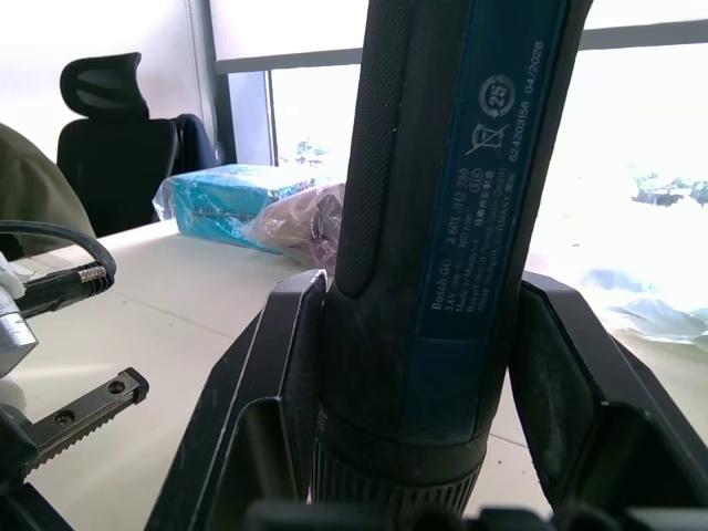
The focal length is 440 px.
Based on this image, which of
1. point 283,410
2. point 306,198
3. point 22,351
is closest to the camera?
point 283,410

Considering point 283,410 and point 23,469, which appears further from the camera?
point 23,469

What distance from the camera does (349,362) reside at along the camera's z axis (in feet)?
0.253

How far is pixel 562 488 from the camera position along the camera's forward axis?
64mm

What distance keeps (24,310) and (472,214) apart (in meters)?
0.150

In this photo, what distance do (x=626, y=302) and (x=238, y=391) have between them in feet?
1.136

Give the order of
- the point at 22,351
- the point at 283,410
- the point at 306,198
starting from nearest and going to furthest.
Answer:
the point at 283,410
the point at 22,351
the point at 306,198

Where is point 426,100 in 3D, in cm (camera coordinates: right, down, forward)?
(1.1, -2.4, 6.3)

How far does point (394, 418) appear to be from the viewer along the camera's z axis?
7.6cm

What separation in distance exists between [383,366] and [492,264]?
0.025 m

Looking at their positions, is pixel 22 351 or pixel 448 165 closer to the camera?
pixel 448 165

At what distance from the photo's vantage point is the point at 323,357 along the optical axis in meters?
0.082

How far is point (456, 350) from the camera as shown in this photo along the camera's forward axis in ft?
0.237

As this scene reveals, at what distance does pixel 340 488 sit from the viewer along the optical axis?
0.086 metres

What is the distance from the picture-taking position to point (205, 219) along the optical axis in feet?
1.734

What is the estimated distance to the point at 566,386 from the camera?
0.063 m

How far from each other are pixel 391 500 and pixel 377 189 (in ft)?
0.189

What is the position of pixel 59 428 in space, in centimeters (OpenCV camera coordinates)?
(-10.4, 5.9, 15.1)

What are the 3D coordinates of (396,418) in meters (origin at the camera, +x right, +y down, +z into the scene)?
(0.008, 0.028, 0.076)

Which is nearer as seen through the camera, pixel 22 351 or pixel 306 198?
pixel 22 351

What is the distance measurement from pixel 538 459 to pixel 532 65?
6.2cm

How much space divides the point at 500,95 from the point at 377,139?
19mm

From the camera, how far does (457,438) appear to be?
79 mm
